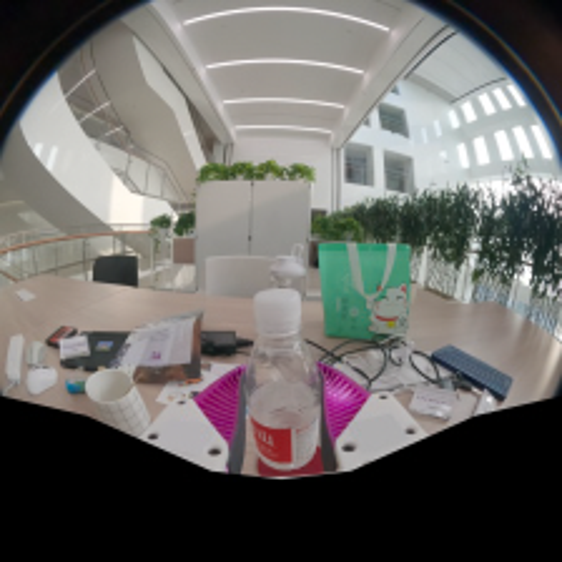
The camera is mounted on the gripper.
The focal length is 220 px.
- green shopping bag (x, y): (367, 284)
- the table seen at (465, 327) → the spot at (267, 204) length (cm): 254.5
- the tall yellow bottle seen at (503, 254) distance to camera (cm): not in frame
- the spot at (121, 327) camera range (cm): 48.8
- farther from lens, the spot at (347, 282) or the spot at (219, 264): spot at (219, 264)
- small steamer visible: no
